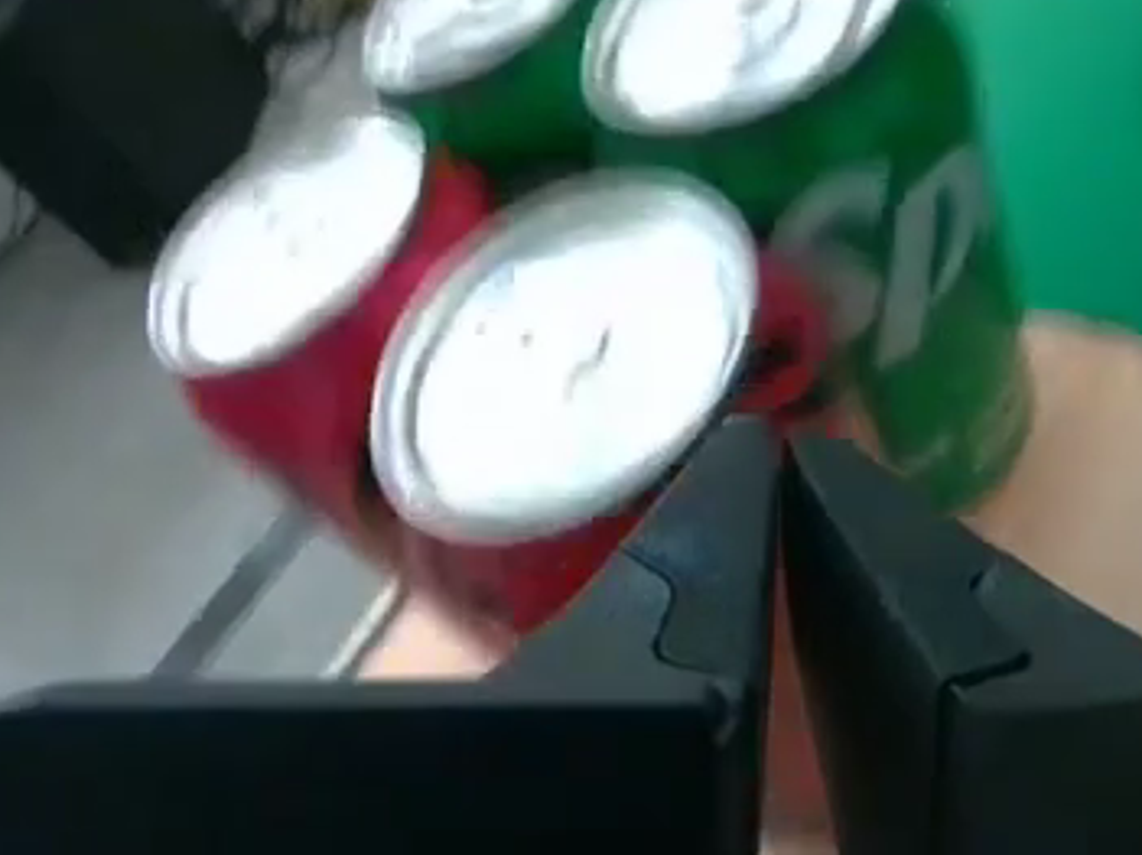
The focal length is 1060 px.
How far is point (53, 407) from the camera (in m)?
1.990
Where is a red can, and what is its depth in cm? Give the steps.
Location: (557, 372)
Edge pixels: (399, 509), (757, 249)
Apparent span = √((757 - 399)² + (509 - 249)²) = 442 px
True span ≈ 5.5 cm
Depth = focal length × true span / apparent span = 1060 × 5.5 / 442 = 13.2 cm
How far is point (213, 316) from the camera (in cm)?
17.0
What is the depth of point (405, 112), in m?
0.200
